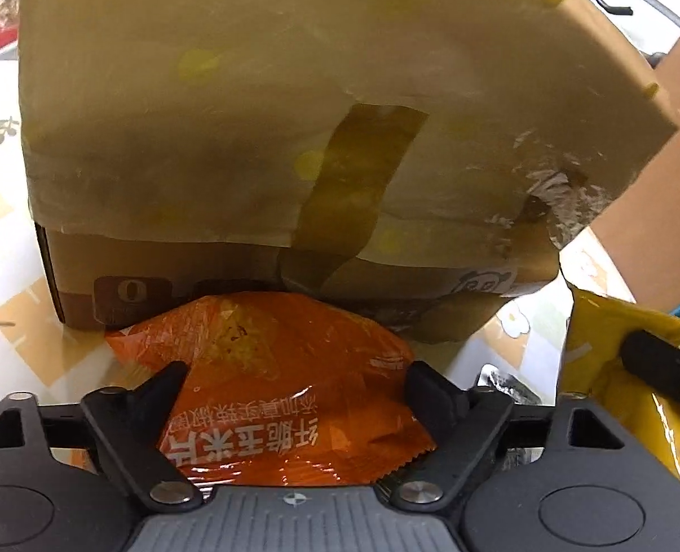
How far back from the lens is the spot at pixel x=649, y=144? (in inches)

6.4 in

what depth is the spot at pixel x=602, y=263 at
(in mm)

503 mm

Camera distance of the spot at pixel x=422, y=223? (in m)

0.173 m

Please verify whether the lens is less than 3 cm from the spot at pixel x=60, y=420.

no

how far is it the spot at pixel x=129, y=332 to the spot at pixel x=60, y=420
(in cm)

9.6 cm

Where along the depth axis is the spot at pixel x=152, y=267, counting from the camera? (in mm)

152 mm

